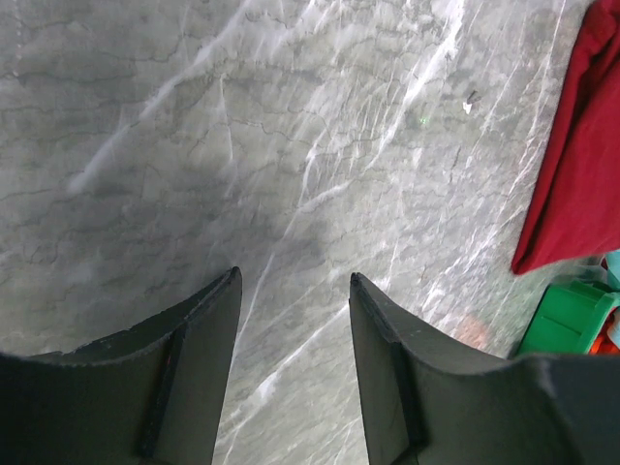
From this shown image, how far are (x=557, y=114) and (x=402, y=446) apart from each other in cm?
30.5

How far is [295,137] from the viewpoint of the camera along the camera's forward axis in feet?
0.48

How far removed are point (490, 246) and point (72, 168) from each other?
0.29 metres

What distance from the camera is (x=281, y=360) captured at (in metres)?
0.19

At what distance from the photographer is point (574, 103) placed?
0.28m

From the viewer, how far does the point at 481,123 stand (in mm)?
226

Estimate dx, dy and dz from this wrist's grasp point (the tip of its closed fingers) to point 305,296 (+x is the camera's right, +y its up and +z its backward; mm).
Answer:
(4, -12, -34)

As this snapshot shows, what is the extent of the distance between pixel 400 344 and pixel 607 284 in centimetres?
58.3

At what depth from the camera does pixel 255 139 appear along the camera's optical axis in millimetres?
136

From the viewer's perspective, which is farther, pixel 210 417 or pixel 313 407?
pixel 313 407

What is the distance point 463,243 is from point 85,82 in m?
0.24

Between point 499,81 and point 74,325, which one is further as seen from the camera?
point 499,81

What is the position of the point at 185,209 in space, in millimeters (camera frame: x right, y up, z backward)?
(-42, 9, -129)

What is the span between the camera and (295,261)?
0.17 m

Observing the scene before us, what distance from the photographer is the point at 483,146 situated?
23.6 centimetres

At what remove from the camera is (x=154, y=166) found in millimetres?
118

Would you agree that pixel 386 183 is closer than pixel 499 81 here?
Yes

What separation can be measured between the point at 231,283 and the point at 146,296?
3.0 centimetres

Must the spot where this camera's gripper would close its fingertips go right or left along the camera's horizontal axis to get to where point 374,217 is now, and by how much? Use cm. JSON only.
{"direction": "right", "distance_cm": 4.0}

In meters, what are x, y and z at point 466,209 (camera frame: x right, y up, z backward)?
(0.105, 0.017, -0.251)

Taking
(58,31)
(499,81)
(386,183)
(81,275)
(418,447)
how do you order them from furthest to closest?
(499,81) → (386,183) → (81,275) → (58,31) → (418,447)

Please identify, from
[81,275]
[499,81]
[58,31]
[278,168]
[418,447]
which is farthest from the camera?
[499,81]

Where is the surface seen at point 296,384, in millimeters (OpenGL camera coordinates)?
(-6, -81, -205)

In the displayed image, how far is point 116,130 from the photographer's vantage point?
0.11 metres

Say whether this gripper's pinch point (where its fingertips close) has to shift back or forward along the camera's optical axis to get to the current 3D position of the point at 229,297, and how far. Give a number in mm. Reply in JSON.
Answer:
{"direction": "back", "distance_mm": 18}

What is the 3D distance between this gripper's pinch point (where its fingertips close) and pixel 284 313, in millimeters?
35

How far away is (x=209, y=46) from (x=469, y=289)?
0.26m
